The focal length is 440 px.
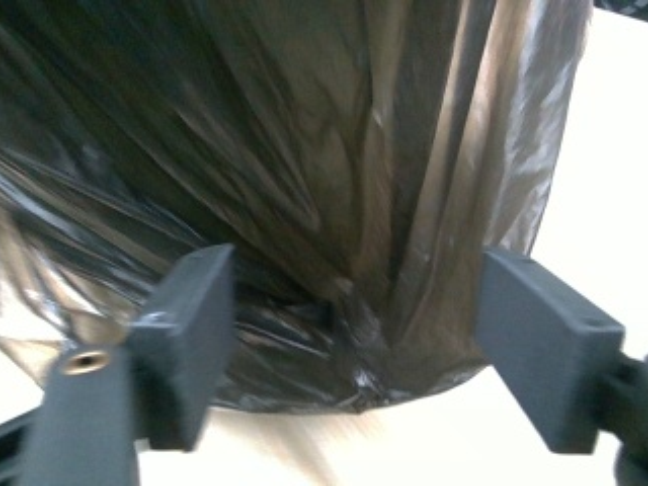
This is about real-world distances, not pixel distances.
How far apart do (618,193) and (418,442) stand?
0.616ft

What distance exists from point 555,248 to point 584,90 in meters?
0.17

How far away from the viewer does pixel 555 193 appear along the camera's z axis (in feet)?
0.83

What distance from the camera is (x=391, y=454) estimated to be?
0.527ft

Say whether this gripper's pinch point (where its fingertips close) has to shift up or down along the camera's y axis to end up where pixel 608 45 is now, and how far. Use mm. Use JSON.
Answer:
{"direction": "up", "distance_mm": 174}

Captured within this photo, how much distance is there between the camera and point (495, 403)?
17.3 cm

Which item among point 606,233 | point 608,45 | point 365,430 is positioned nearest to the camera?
point 365,430

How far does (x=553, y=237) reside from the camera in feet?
0.75

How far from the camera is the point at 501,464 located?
158 millimetres

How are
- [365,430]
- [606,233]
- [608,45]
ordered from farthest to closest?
[608,45]
[606,233]
[365,430]

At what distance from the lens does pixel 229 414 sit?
17.1 centimetres

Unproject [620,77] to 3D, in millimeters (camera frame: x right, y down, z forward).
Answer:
(225, -125, 338)

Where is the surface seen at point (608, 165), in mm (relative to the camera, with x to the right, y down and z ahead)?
(171, -47, 268)

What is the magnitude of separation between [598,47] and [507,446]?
1.172 feet

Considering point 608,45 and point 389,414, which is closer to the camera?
point 389,414

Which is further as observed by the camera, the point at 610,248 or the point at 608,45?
the point at 608,45

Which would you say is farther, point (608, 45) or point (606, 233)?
point (608, 45)

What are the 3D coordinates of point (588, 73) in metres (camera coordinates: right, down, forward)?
(0.204, -0.131, 0.343)

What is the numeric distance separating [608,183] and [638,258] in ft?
0.19

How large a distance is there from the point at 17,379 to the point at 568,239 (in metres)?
0.27

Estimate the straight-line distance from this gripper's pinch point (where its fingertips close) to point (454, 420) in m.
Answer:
0.09

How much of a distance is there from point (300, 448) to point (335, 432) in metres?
0.01

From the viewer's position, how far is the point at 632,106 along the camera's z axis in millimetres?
311

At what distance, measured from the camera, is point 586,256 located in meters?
0.22

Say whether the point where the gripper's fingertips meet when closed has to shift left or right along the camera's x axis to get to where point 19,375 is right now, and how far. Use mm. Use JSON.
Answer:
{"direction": "left", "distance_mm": 135}

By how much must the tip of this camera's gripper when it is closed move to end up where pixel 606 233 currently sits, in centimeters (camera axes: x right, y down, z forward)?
(14.0, -1.1, 11.8)

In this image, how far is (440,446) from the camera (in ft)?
0.53
